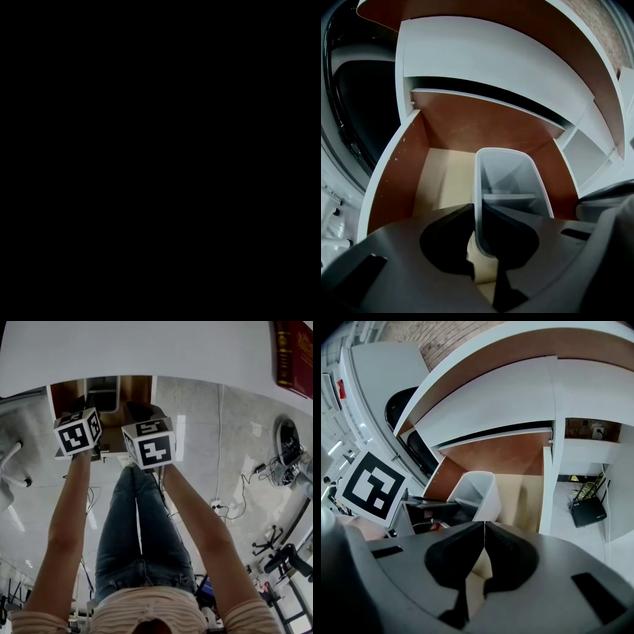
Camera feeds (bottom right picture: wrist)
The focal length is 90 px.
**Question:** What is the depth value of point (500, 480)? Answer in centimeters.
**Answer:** About 26.2 cm

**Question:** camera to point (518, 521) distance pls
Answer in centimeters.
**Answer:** About 19.3 cm

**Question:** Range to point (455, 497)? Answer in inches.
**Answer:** About 8.2 in

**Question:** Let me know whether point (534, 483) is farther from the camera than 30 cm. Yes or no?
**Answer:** No

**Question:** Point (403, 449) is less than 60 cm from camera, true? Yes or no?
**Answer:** Yes

